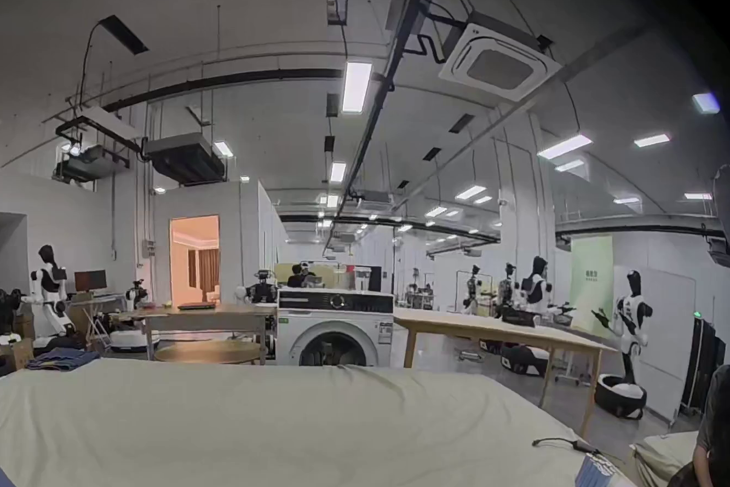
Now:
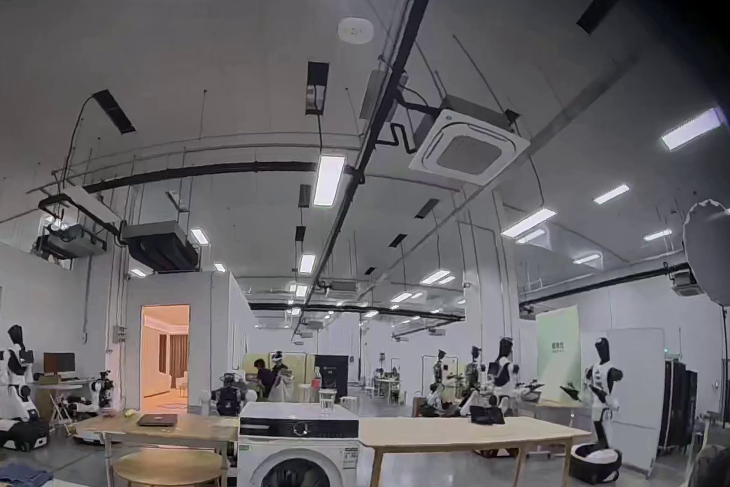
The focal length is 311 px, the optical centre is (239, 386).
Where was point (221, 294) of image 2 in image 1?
[250, 204]
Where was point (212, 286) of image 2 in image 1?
[241, 196]
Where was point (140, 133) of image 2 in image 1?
[154, 52]
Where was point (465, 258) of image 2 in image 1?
[501, 176]
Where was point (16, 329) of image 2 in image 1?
[47, 249]
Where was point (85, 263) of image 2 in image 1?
[109, 183]
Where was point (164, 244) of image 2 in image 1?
[189, 156]
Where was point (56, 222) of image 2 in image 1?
[74, 147]
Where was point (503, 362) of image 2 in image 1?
[536, 279]
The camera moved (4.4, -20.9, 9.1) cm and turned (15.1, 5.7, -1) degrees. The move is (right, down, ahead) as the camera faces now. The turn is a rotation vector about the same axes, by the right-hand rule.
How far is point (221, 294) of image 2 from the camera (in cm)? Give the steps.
Match in image 1: (250, 204)
Lens distortion: too large to triangulate
Depth: about 639.7 cm
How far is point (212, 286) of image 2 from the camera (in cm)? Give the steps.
Match in image 1: (241, 196)
Lens distortion: too large to triangulate
Depth: about 638.1 cm
